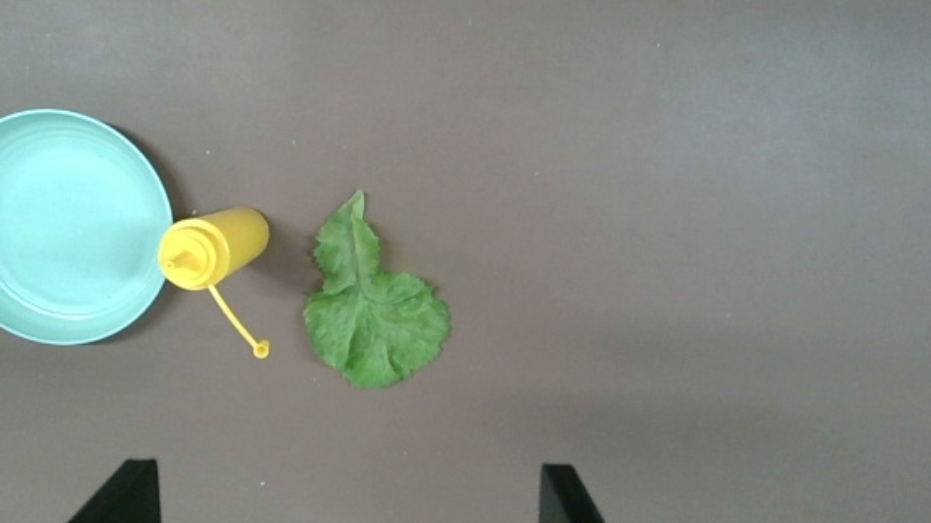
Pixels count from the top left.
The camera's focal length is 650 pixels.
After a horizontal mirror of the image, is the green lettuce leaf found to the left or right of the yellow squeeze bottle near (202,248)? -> left
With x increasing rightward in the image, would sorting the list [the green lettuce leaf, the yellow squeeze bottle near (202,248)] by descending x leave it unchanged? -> yes
